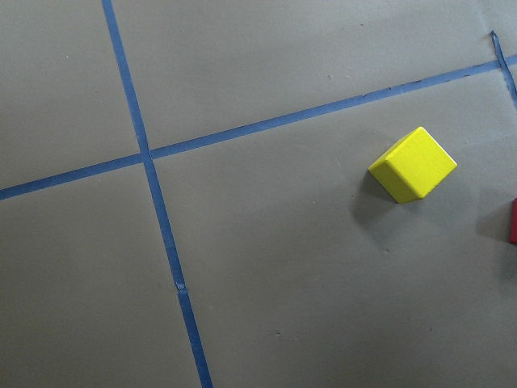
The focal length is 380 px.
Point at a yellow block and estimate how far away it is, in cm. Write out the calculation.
Location: (415, 163)
Edge pixels: (387, 190), (438, 144)
Size in the image = sqrt((438 - 387)**2 + (190 - 144)**2) = 69 px
True size ~ 6.3 cm
Depth = focal length * true size / size in the image = 380 * 6.3 / 69 = 34.7 cm
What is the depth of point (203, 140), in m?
0.384
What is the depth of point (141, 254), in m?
0.363
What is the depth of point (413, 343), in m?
0.369
